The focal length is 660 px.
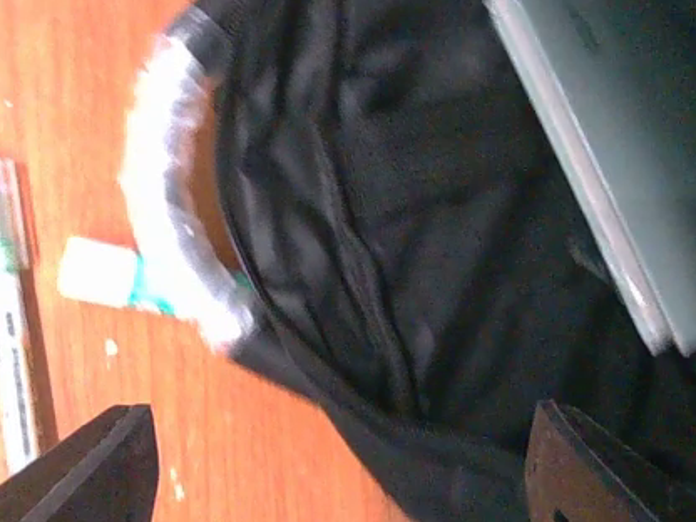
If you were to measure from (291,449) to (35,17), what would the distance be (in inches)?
7.31

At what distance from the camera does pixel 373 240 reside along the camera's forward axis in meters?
0.23

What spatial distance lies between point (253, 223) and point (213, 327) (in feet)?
0.12

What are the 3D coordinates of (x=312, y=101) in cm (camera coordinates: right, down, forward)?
(-1.2, -5.2, 20.9)

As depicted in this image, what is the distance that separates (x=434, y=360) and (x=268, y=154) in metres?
0.09

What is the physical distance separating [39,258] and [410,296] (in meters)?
0.13

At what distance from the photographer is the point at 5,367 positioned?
212mm

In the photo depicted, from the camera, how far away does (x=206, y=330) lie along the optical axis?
0.21m

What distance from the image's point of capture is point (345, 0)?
0.21m

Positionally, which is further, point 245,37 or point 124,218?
point 124,218

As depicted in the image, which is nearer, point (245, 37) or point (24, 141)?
point (245, 37)

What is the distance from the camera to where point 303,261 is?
214 mm

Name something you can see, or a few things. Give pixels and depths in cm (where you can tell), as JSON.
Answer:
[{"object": "handle", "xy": [176, 203], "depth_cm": 20.7}, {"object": "flat grey slab", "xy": [636, 159]}]

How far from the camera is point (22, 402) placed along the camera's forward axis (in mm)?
213

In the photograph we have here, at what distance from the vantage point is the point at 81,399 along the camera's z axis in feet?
0.74

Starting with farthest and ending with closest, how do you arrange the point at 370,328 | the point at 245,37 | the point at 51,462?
the point at 370,328, the point at 245,37, the point at 51,462

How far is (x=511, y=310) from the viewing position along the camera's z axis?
0.25 m

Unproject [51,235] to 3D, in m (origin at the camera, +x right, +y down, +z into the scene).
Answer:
(-0.105, -0.009, 0.228)
